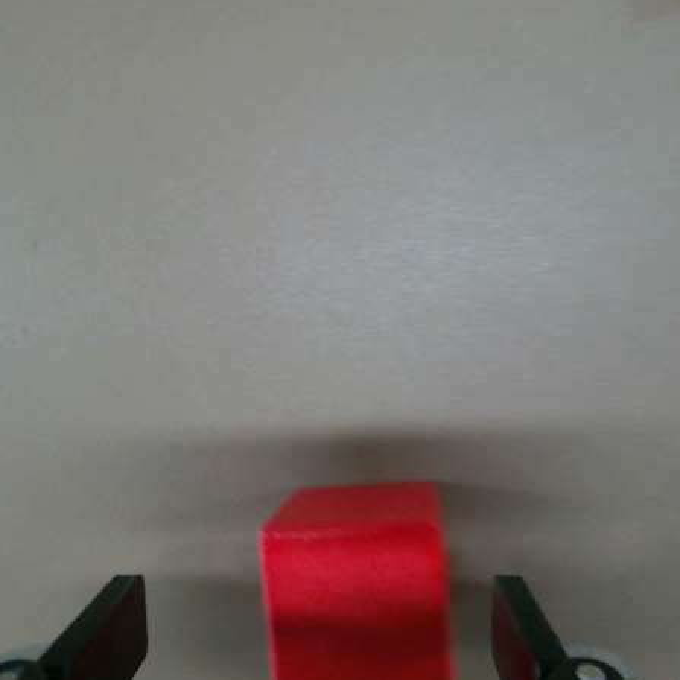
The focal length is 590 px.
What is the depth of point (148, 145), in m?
0.21
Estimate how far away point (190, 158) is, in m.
0.21
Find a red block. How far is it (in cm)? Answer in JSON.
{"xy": [355, 566], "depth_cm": 14.7}
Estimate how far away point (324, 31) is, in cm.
20.1
